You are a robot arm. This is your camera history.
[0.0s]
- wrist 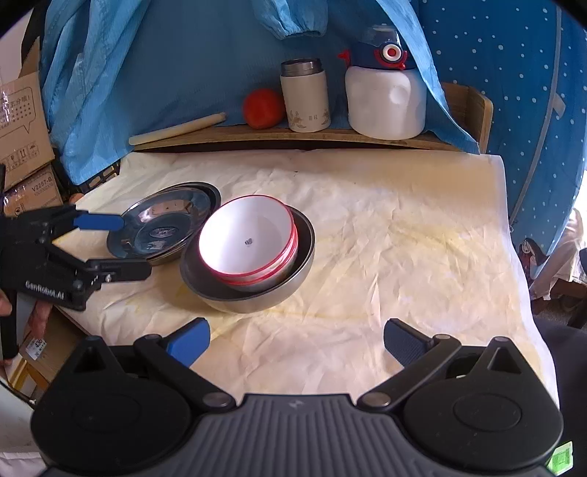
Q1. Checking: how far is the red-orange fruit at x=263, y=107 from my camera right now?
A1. Depth: 38.3 cm.

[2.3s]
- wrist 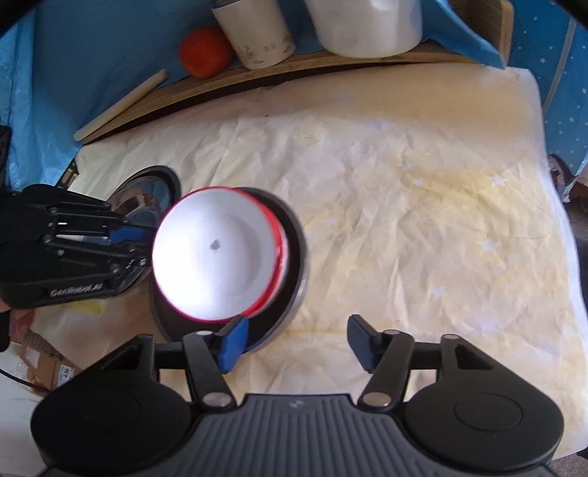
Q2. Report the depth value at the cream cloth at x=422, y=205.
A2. Around 20.3 cm.

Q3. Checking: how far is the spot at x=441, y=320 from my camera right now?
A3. 16.7 cm, roughly.

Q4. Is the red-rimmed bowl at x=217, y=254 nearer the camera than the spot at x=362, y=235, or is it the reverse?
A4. That's the red-rimmed bowl at x=217, y=254.

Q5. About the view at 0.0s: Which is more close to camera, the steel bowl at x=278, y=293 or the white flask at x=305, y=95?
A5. the steel bowl

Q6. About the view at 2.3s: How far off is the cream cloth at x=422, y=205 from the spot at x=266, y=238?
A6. Somewhere around 13.2 cm.

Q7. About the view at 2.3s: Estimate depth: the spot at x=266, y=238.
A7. Roughly 15.6 cm from the viewpoint.

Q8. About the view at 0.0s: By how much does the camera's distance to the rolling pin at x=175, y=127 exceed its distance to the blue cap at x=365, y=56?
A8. 20.2 cm, approximately.

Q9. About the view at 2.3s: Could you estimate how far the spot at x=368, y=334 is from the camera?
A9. It's roughly 9.9 cm from the lens.

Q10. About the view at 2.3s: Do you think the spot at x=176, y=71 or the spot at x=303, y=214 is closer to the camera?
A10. I'd say the spot at x=303, y=214.

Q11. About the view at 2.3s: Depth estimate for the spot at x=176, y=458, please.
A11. Around 3.6 cm.

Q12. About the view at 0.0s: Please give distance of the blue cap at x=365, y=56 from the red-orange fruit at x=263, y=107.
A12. roughly 18.3 cm

